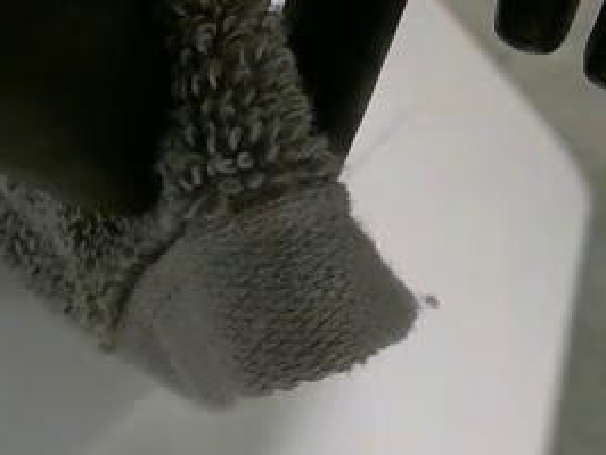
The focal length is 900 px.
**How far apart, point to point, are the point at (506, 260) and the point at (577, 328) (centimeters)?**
Measured point to point, the point at (506, 260) and the point at (577, 328) are 25.9 cm apart.

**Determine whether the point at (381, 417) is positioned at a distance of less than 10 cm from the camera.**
no

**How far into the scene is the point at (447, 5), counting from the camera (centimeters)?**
Measured from the camera, the point at (447, 5) is 62.6 cm away.

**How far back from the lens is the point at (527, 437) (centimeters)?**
The point at (527, 437) appears at a camera distance of 37.9 cm.

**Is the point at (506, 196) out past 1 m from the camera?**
no

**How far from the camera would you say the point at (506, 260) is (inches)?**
The point at (506, 260) lies at roughly 18.0 in from the camera.

